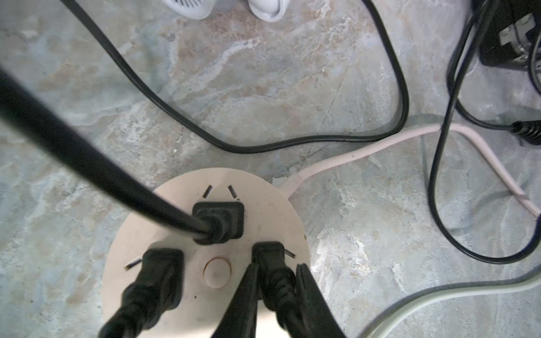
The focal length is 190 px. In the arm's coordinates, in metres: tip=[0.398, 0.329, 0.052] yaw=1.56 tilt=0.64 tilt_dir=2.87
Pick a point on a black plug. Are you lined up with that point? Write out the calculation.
Black plug: at (267, 251)
Where the gripper would land if it went straight down: (276, 275)
Offset right in the image ~ -0.003 m
Offset up in the image ~ 0.009 m
Image right, in the arm's axes = (cos(yaw), sin(yaw)) = (cos(1.56), sin(1.56)) = (0.011, 1.000)
Image up, in the arm's axes = (-sin(yaw), cos(yaw)) = (-1.000, 0.011)
Move = offset right * image right + offset up * image up = -0.003 * (0.011, 1.000) + 0.009 * (-1.000, 0.011) = (-0.009, -0.003) m
Goal = tip + move = (0.398, 0.329) + (-0.009, -0.003) = (0.389, 0.326) m
Length of the move = sqrt((-0.009)**2 + (-0.003)**2) = 0.009 m
Lined up (within 0.02 m)? 0.009 < 0.02, so yes
